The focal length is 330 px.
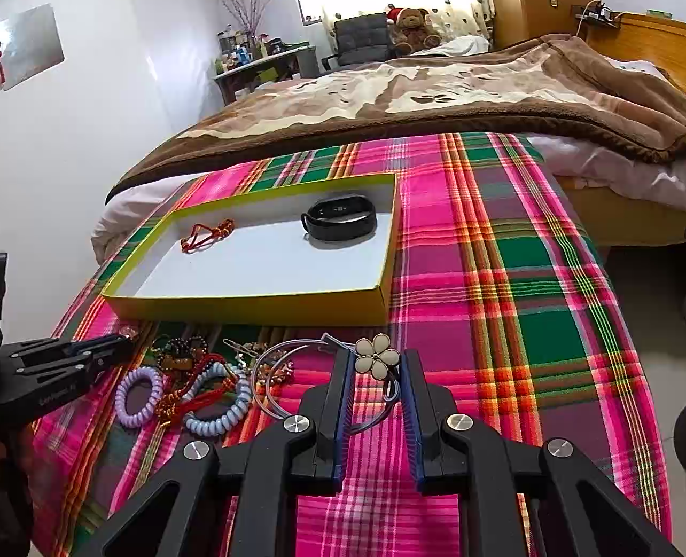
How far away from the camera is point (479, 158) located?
0.337 meters

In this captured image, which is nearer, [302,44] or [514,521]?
[514,521]

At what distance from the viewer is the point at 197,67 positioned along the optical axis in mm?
1898

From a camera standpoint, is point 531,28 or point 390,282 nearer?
point 390,282

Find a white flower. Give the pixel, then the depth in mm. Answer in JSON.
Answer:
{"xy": [377, 357], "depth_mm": 117}

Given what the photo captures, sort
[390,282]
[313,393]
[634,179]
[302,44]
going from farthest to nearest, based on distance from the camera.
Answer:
1. [302,44]
2. [634,179]
3. [390,282]
4. [313,393]

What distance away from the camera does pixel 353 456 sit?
5.75 inches

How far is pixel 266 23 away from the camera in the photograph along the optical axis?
6.869 feet

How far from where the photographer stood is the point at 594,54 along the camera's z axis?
33.69 inches

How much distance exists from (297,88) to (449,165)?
1404 mm

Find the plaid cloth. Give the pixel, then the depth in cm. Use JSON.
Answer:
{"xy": [511, 265], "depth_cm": 21.0}

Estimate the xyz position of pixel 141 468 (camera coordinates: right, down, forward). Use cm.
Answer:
(-13.4, 12.2, 15.8)

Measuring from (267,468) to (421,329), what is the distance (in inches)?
5.76

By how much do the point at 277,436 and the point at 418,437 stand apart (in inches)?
1.40

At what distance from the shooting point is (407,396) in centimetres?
9.6

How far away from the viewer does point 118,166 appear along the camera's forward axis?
1.375 m

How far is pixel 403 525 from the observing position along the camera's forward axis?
0.371 feet

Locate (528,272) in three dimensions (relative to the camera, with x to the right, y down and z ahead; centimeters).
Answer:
(12.8, -0.4, 20.2)

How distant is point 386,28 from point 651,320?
2441 mm

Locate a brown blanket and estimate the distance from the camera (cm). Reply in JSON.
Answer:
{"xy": [455, 96], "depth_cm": 82.8}
